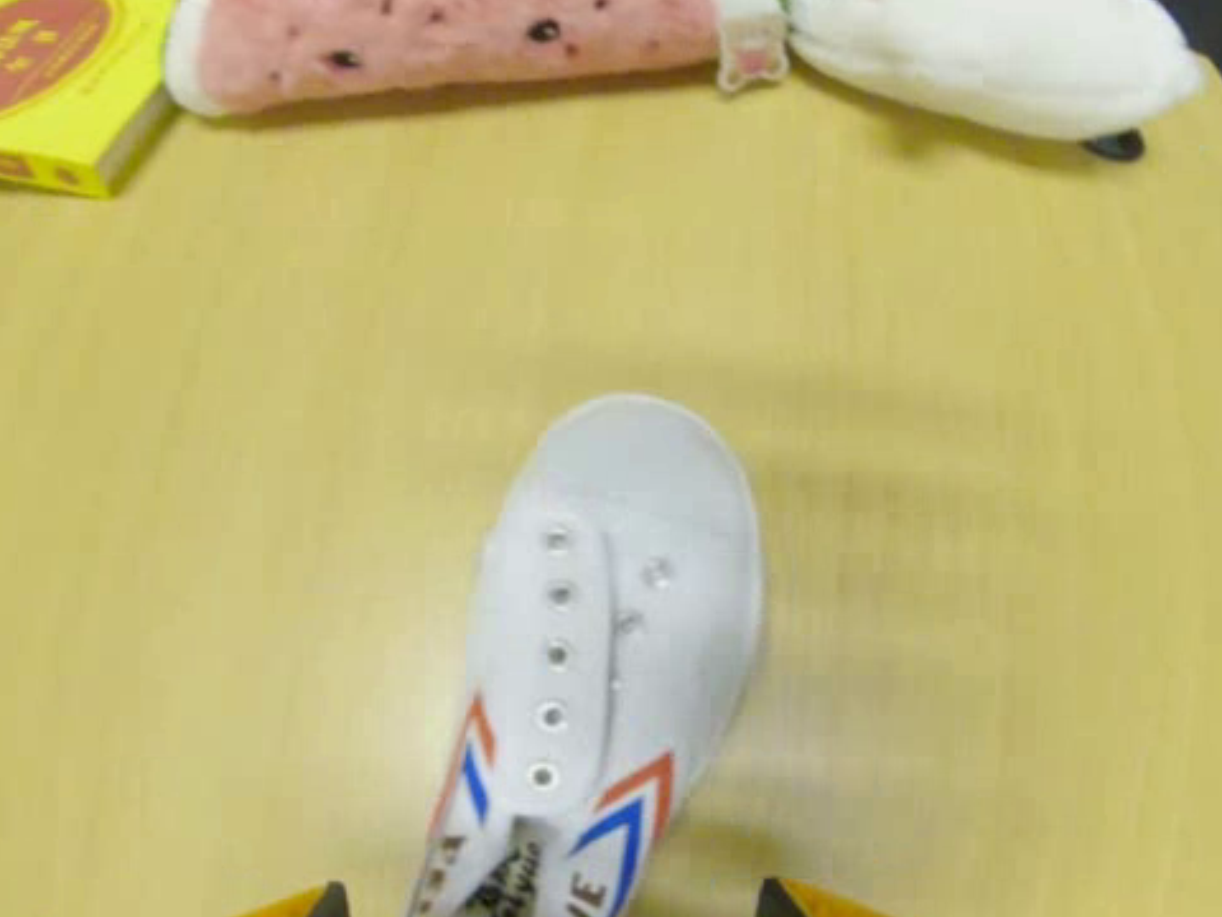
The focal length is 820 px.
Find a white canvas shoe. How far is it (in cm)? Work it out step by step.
Pixel: (586, 711)
Edge pixels: (458, 734), (691, 787)
Span in the image = √((691 − 458)² + (787 − 734)²) = 239 px
True span ≈ 6.3 cm
Distance = focal length × true span / span in the image = 820 × 6.3 / 239 = 21.6 cm
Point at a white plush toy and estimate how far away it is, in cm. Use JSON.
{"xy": [994, 21], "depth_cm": 22.3}
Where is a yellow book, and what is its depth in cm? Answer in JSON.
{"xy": [8, 75], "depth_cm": 30.0}
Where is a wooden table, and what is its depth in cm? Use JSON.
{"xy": [1004, 457], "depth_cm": 26.0}
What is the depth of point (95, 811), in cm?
25.4
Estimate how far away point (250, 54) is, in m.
0.280
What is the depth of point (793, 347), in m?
0.281
